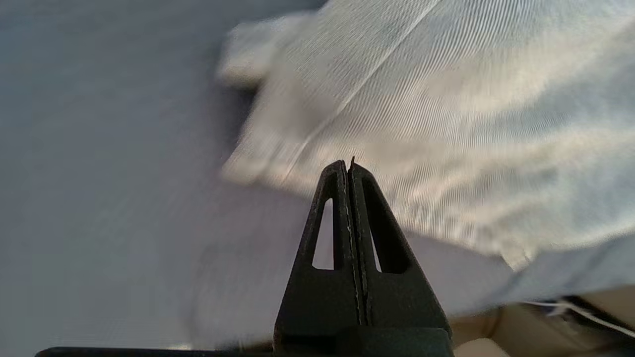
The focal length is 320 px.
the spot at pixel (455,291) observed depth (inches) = 10.8
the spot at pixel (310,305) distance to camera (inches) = 2.9
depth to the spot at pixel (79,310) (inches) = 5.7
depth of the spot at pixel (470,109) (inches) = 6.8
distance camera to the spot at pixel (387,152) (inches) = 6.8
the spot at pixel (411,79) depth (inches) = 5.9
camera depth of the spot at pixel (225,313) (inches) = 7.2
